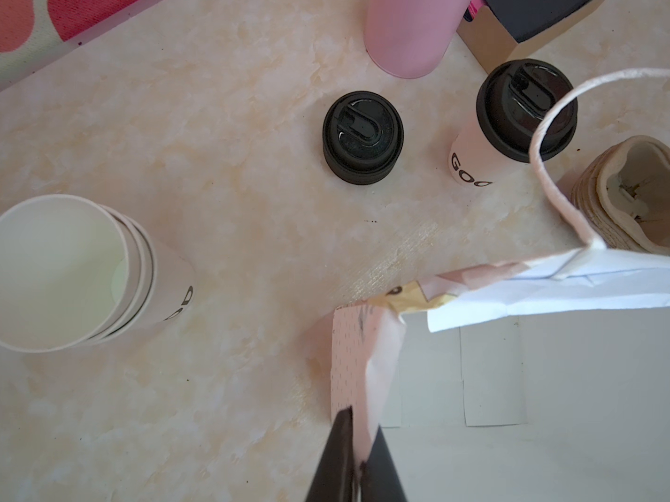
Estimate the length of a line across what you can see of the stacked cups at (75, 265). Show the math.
True size ≈ 8.7 cm
Opposite edges: (64, 194), (89, 344)
Size in pixels = √((89 - 64)² + (344 - 194)²) = 152 px
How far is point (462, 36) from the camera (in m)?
0.411
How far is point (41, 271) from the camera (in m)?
0.217
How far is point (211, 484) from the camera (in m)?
0.301
